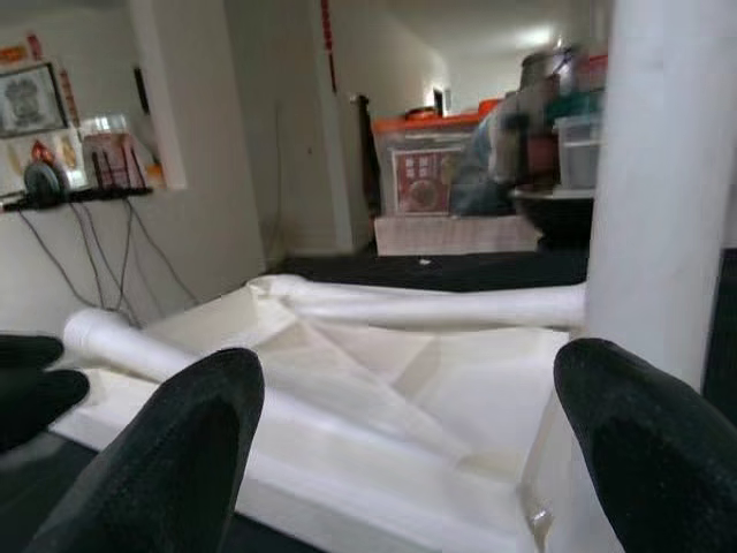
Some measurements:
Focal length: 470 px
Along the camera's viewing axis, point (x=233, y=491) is 0.08 metres out.
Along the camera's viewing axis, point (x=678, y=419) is 0.07 metres out.
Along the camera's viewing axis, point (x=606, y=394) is 0.08 metres out.
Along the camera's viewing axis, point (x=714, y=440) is 0.06 metres out.
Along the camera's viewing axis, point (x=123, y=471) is 0.06 metres out.
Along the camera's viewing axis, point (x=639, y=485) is 0.07 metres out.
